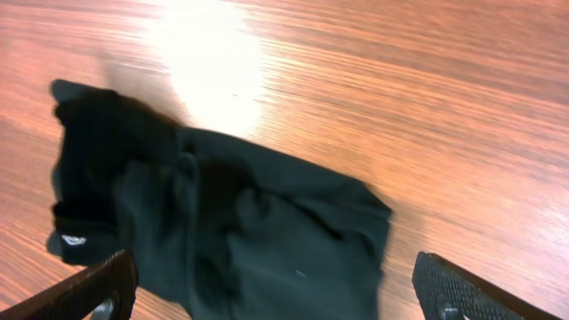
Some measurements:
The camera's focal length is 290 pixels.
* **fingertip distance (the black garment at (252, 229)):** 13.5 centimetres
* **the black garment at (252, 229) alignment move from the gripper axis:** 2.4 centimetres left, then 7.3 centimetres down
